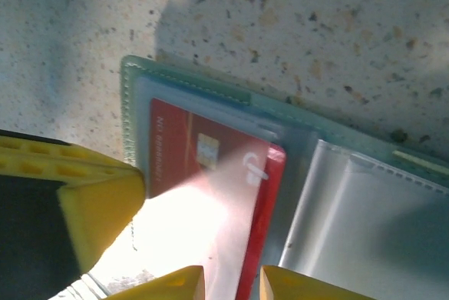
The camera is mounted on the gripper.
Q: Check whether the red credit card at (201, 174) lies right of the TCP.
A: no
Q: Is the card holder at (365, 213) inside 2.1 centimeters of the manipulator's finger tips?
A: no
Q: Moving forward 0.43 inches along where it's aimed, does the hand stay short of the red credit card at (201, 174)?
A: yes
